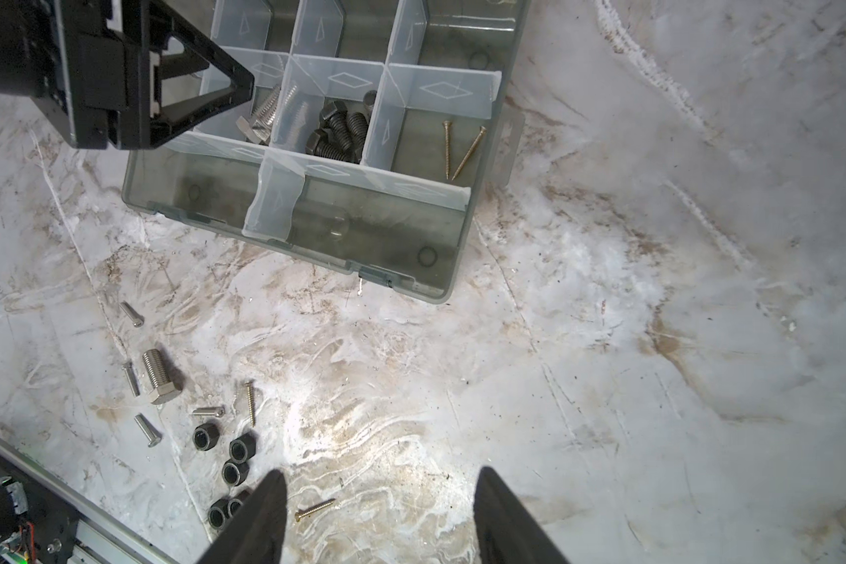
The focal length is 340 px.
Would a rule saying the gripper must be to the right of the silver bolt @ [154, 438], in the camera's view, be satisfied? Answer in JSON.
Answer:
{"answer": "yes"}
Should a centred tool travel towards or away from the left side of the frame to grab the silver bolt @ [154, 438]? Answer in JSON.
Answer:
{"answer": "towards"}
If the camera image were accidentally flipped horizontally twice, which side of the gripper would the brass screw @ [316, 508] be on, left or right? Answer in JSON.
Answer:
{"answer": "left"}
